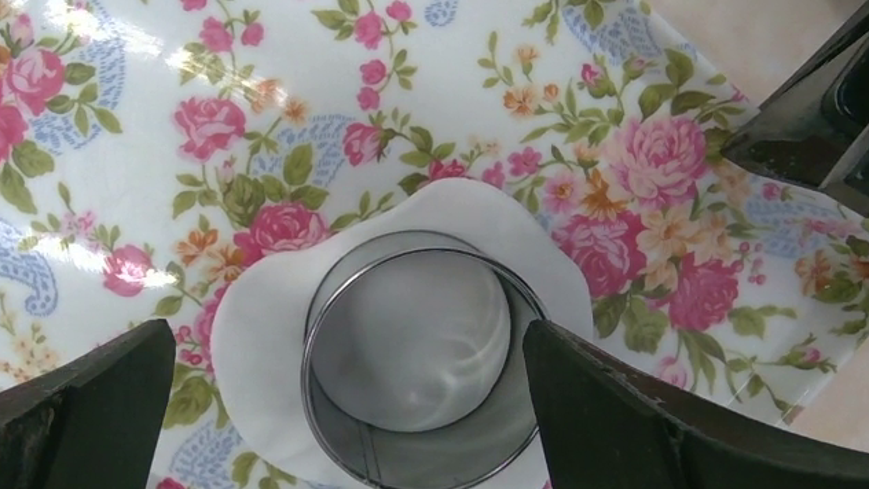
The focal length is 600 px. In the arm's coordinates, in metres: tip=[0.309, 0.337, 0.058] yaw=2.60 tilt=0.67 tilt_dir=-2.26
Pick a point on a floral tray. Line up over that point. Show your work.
Floral tray: at (95, 118)
Spot straight below the gripper: (339, 306)
Gap right in the picture ≈ -0.069 m
Gap up in the picture ≈ 0.054 m
Picture right, in the arm's axes = (cos(yaw), sin(yaw)) = (cos(2.60), sin(2.60)) = (-0.857, 0.516)
Picture up, in the arm's axes = (-sin(yaw), cos(yaw)) = (-0.516, -0.857)
Move = gap right × picture right + gap up × picture up = -0.069 × (-0.857, 0.516) + 0.054 × (-0.516, -0.857) = (0.031, -0.082) m
New position = tip + move = (0.309, 0.337) + (0.031, -0.082) = (0.340, 0.255) m
Distance to move = √(0.031² + (-0.082)²) = 0.088 m
Lined up already (within 0.02 m)? 0.088 ≥ 0.02, so no
